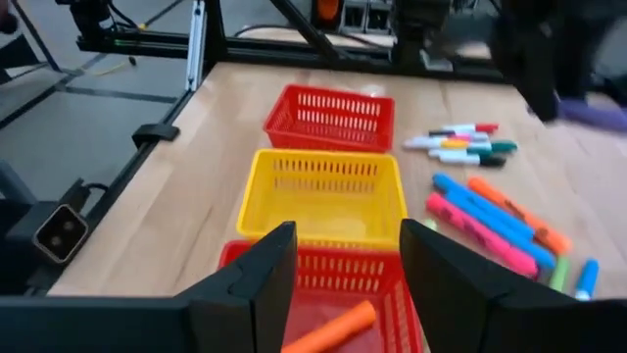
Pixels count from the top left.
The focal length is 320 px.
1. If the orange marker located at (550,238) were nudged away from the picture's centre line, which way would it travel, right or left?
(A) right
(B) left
A
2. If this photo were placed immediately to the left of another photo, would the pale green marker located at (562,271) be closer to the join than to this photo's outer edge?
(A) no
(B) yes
B
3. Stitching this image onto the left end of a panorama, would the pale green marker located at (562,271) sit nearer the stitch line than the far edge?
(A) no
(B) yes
B
